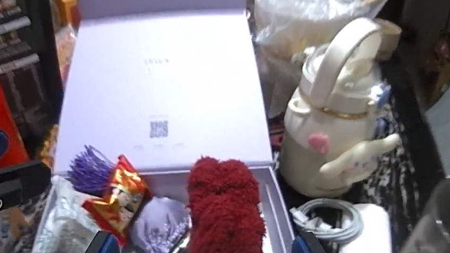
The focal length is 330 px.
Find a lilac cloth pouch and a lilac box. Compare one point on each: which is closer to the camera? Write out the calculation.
Lilac cloth pouch: at (163, 221), depth ~ 29.5 cm
Lilac box: at (163, 86), depth ~ 35.5 cm
Comparison: 29.5 < 35.5
Closer to the camera: lilac cloth pouch
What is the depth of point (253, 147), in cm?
32.7
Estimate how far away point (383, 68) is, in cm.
61.4
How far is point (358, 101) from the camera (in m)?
0.270
